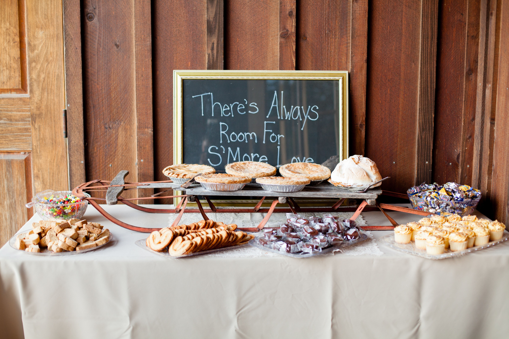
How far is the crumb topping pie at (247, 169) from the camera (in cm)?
213.3
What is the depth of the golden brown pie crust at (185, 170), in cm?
215.0
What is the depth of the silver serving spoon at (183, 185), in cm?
189.2
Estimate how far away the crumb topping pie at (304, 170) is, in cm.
214.1
